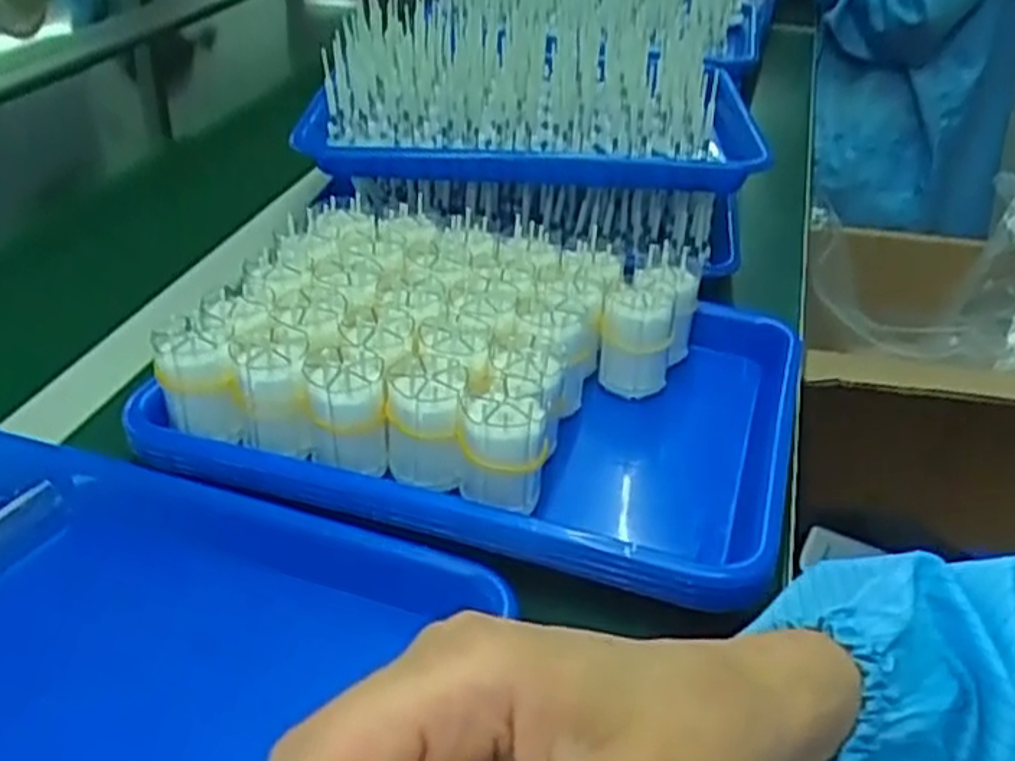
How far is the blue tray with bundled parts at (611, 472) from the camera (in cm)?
52.3
